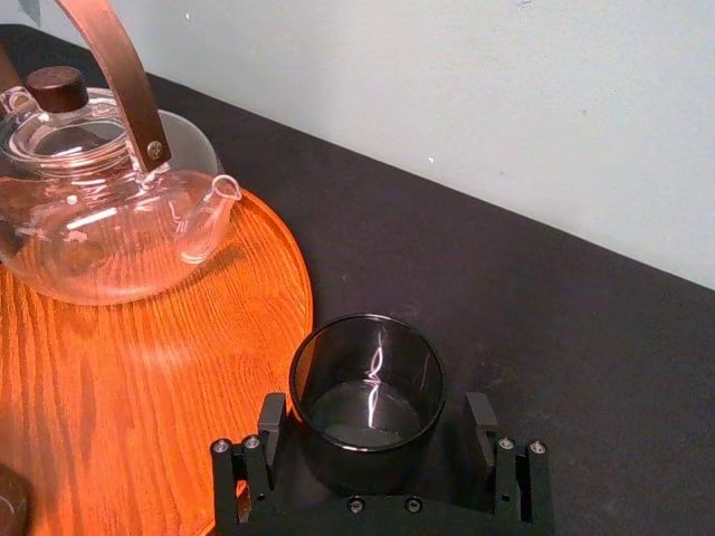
additional distance the spot at pixel <307, 153> beyond the round orange-brown wooden tray at pixel <250, 296> (centimeters): 13
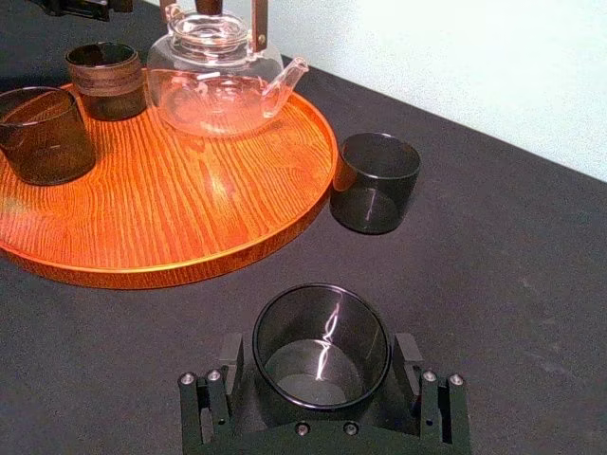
additional distance the spot at pixel <301, 16> beyond the black desk at pixel <531, 285> (centimeters): 26
